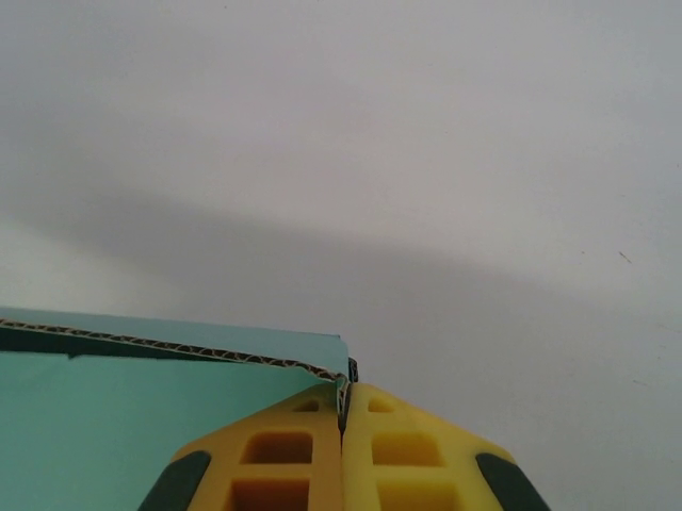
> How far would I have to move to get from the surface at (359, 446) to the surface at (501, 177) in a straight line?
22.2 cm
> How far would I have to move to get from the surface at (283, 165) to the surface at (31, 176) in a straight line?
18.1 cm
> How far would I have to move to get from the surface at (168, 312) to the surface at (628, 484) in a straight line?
23.6 cm
